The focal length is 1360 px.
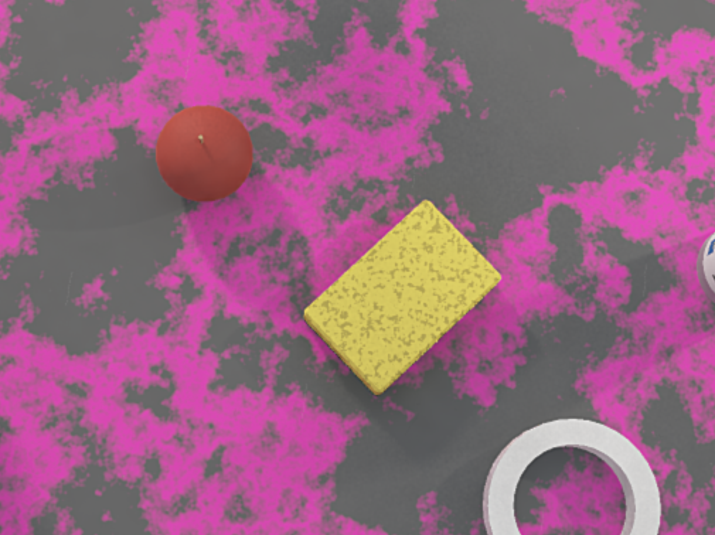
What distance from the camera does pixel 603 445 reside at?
0.85 meters

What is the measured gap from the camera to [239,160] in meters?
0.85

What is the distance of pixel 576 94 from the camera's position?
912mm

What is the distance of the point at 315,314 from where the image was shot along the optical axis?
0.85 metres

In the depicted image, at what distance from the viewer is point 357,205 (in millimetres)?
892

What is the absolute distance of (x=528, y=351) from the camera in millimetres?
880

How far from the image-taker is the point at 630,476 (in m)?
0.84

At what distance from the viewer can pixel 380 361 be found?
0.85 metres

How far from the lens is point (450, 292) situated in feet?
2.81
